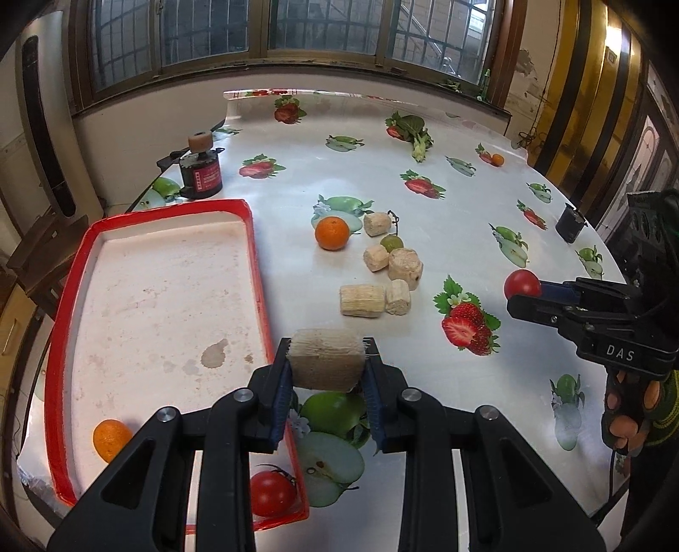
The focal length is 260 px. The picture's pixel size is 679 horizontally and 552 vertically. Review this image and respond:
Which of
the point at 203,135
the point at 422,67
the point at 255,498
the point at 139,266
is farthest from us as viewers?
the point at 422,67

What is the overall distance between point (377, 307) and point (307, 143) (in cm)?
39.4

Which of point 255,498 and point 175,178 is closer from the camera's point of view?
point 255,498

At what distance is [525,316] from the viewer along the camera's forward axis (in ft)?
0.489

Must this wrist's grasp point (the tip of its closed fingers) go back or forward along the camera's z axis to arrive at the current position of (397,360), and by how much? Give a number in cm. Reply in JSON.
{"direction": "forward", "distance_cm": 7.4}

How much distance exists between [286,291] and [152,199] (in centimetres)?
25.2

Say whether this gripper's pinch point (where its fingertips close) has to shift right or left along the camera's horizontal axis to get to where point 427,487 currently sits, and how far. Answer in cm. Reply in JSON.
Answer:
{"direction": "right", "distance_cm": 2.4}

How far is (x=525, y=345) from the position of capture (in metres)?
0.218

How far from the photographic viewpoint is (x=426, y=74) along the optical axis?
39.00 inches

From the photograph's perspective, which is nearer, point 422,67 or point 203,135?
point 203,135

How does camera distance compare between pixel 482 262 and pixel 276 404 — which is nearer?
pixel 276 404

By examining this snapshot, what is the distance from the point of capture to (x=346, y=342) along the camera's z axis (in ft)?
0.361

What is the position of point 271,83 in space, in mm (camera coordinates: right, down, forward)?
(-277, -977, 1027)

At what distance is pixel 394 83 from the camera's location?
39.41 inches

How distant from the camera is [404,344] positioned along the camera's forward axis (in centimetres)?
21.5

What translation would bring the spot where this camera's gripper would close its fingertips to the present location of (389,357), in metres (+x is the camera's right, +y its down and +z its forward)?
(0.053, 0.031, 0.075)

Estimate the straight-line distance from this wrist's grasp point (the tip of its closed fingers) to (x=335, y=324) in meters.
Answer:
0.093

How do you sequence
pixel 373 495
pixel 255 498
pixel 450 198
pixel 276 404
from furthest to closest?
1. pixel 450 198
2. pixel 373 495
3. pixel 255 498
4. pixel 276 404

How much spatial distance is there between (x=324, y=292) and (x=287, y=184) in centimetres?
19.6

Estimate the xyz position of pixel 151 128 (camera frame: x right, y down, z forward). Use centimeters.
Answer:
(-106.5, -91.3, 113.1)

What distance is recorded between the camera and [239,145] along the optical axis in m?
0.448

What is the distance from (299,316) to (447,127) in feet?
2.078

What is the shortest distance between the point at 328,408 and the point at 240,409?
4.78 inches

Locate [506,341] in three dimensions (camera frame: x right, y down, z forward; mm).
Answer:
(187, 66, 220)

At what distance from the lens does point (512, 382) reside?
0.626 feet

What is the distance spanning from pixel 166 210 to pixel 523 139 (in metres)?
1.738

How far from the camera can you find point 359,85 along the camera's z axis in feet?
3.388
